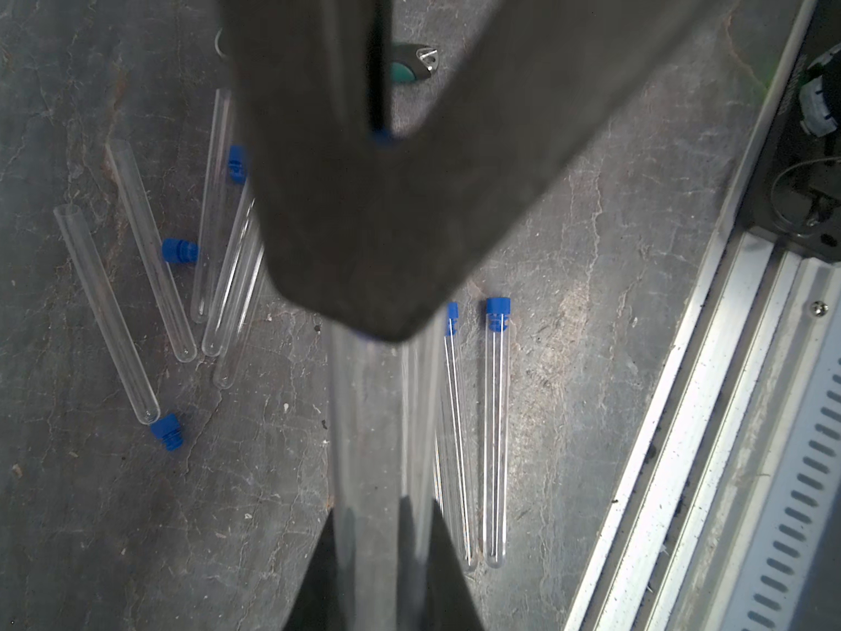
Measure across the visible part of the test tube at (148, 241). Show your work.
True size: about 16.0 cm
Edge pixels: (115, 139), (188, 362)
Size in pixels = sqrt((188 - 115)^2 + (362 - 139)^2) = 235 px
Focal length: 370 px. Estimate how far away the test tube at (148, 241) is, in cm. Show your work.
Distance = focal length * true size / size in pixels = 370 * 16.0 / 235 = 25.2 cm
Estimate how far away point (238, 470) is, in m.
0.246
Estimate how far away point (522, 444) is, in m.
0.244
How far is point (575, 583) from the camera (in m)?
0.238
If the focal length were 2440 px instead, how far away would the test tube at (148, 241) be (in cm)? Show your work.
Distance = focal length * true size / size in pixels = 2440 * 16.0 / 235 = 166.1 cm
